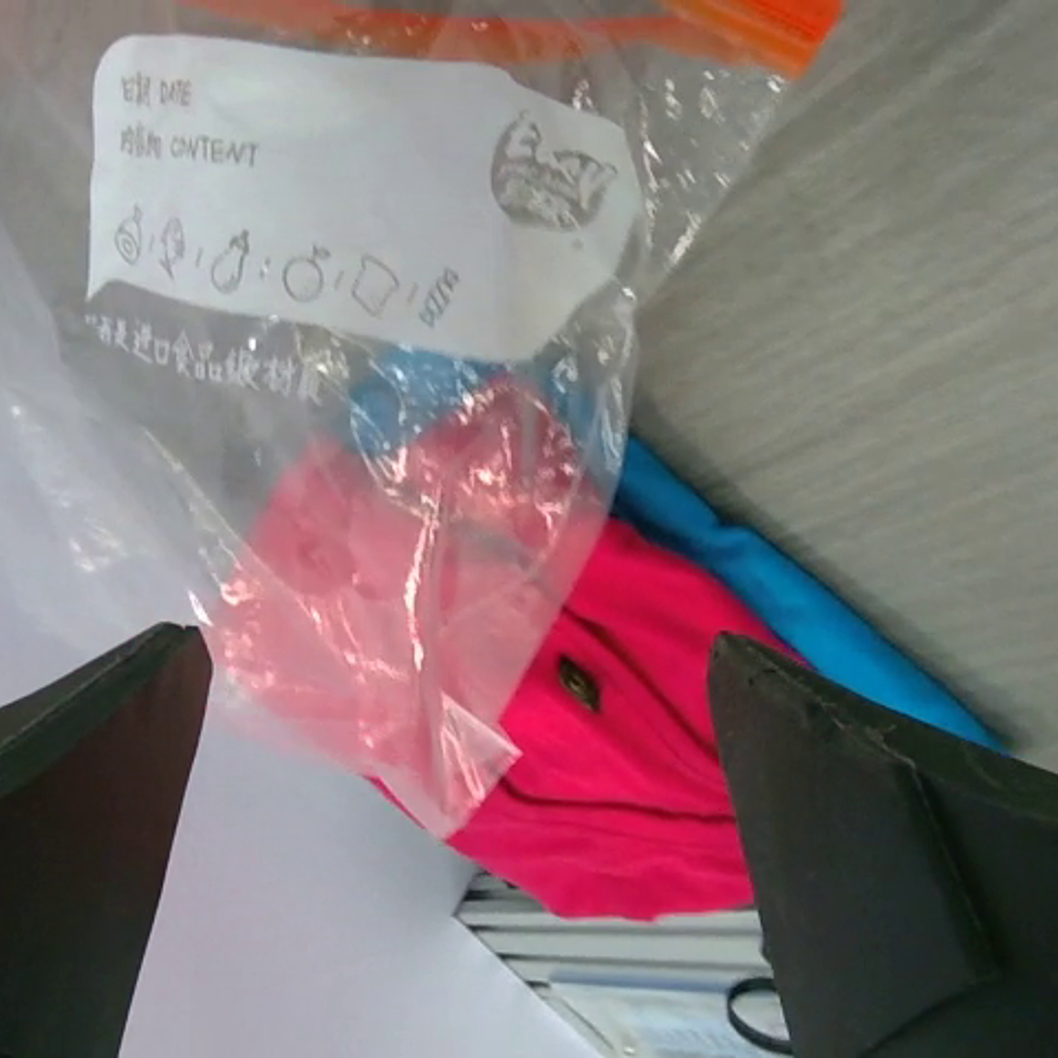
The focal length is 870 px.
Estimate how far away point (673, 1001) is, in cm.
48.7
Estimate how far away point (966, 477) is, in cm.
21.1
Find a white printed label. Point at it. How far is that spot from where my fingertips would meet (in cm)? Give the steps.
Where the fingertips would meet: at (454, 640), depth ≈ 14.9 cm
White printed label: at (439, 208), depth ≈ 16.3 cm
Forward = object depth - fingertip depth = 16.3 - 14.9 = 1.4 cm
Right of the fingertips ≈ -0.3 cm
Down from the fingertips ≈ -8.0 cm
Distance = sqrt(forward^2 + right^2 + down^2) = sqrt(1.4^2 + (-0.3)^2 + (-8.0)^2) = 8.1 cm
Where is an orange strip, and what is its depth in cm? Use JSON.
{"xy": [776, 34], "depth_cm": 13.5}
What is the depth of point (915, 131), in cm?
17.0
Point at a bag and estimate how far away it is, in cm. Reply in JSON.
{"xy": [186, 219], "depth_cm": 18.5}
